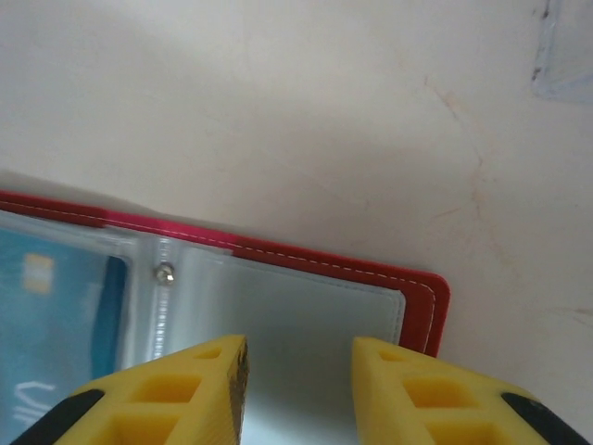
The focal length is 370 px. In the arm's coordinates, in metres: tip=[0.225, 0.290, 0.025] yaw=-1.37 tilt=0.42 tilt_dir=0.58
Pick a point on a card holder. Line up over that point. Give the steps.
Card holder: pixel (352, 264)
Spot straight below the gripper: (306, 335)
Offset right in the image ≈ 0.013 m
Offset up in the image ≈ 0.022 m
Image right, in the arm's axes = (cos(yaw), sin(yaw)) = (cos(-1.37), sin(-1.37)) = (0.199, -0.980)
Image up, in the arm's axes = (-sin(yaw), cos(yaw)) = (0.980, 0.199)
Move = offset right * image right + offset up * image up = 0.013 * (0.199, -0.980) + 0.022 * (0.980, 0.199) = (0.024, -0.008) m
Target = tip + move = (0.225, 0.290) + (0.024, -0.008) = (0.249, 0.282) m
Distance to move = sqrt(0.024^2 + (-0.008)^2) = 0.025 m
Lined up already (within 0.02 m)? 0.025 >= 0.02, so no
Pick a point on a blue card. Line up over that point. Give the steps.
Blue card: pixel (56, 306)
Spot straight below the gripper: (306, 335)
Offset right in the image ≈ -0.073 m
Offset up in the image ≈ 0.008 m
Image right, in the arm's axes = (cos(yaw), sin(yaw)) = (cos(-1.37), sin(-1.37)) = (0.199, -0.980)
Image up, in the arm's axes = (-sin(yaw), cos(yaw)) = (0.980, 0.199)
Move = offset right * image right + offset up * image up = -0.073 * (0.199, -0.980) + 0.008 * (0.980, 0.199) = (-0.007, 0.073) m
Target = tip + move = (0.225, 0.290) + (-0.007, 0.073) = (0.218, 0.363) m
Distance to move = sqrt((-0.007)^2 + 0.073^2) = 0.073 m
Lined up already (within 0.02 m)? 0.073 >= 0.02, so no
